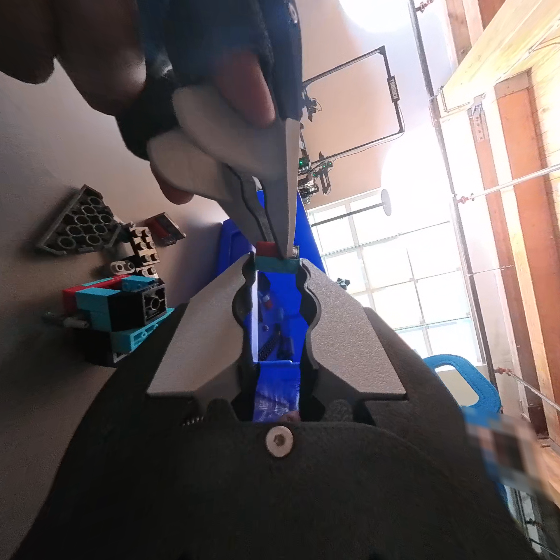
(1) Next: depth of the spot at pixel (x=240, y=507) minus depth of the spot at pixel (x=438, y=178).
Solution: -11.2 ft
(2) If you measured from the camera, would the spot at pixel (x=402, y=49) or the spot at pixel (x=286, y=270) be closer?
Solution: the spot at pixel (x=286, y=270)
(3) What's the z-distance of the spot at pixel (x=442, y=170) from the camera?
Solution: 11.2 ft
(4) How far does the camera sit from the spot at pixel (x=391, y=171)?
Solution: 11.7 ft
